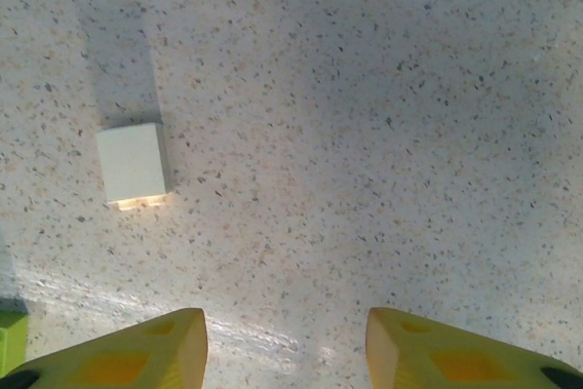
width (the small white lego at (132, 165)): 34 millimeters.
